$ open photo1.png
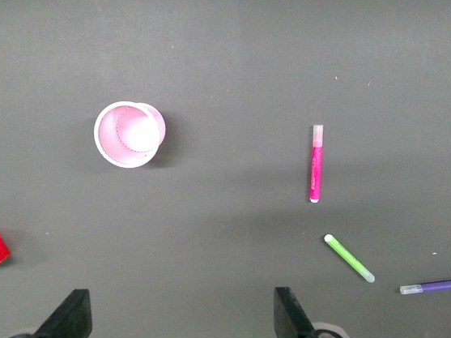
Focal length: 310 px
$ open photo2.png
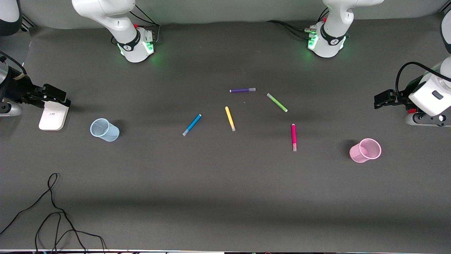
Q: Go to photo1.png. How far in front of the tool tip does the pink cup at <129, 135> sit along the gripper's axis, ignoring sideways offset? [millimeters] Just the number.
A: 366
